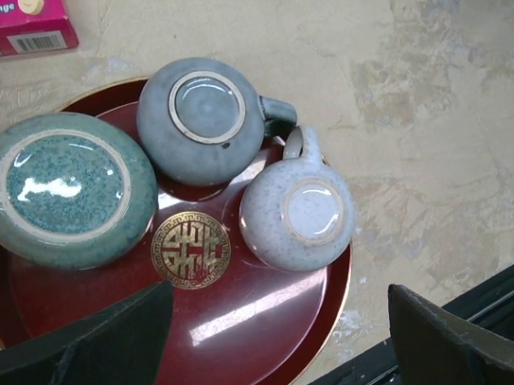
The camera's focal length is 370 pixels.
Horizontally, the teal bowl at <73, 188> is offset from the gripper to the left.
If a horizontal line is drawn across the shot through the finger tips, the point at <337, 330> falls below it.
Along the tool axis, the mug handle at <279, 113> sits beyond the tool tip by 18.8cm.
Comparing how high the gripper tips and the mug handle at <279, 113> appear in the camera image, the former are lower.
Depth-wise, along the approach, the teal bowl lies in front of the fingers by 9.1cm.
